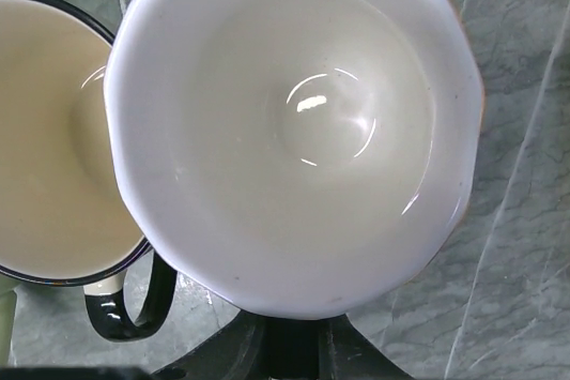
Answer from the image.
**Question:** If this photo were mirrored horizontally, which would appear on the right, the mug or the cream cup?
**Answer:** The cream cup.

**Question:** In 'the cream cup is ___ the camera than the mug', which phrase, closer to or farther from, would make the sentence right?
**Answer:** Farther from.

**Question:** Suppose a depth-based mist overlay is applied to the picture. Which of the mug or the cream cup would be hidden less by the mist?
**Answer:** The mug.

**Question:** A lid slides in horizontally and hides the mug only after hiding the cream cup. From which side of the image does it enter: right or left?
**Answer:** Left.

